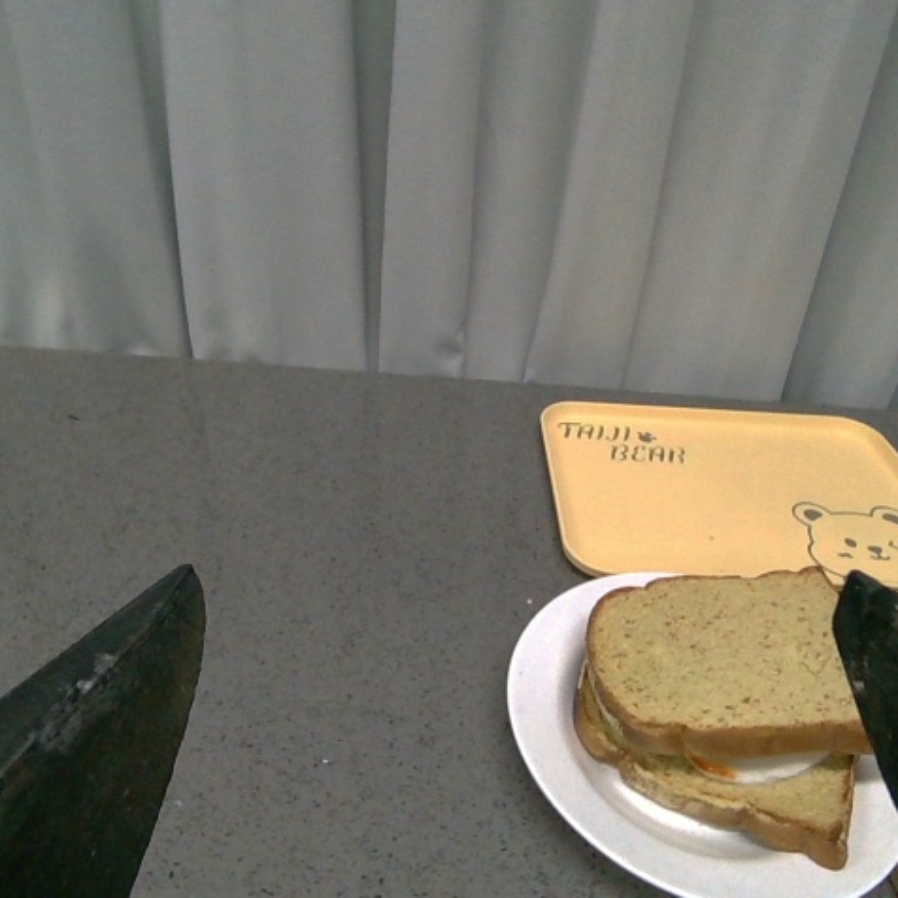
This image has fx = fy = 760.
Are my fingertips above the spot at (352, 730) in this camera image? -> Yes.
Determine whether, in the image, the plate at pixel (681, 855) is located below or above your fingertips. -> The plate at pixel (681, 855) appears below the fingertips in the image.
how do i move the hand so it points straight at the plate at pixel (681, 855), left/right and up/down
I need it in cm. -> About 9.5 centimetres to the right and 25.3 centimetres down.
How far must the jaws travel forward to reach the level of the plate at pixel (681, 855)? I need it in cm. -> That'd be 12.0 centimetres.
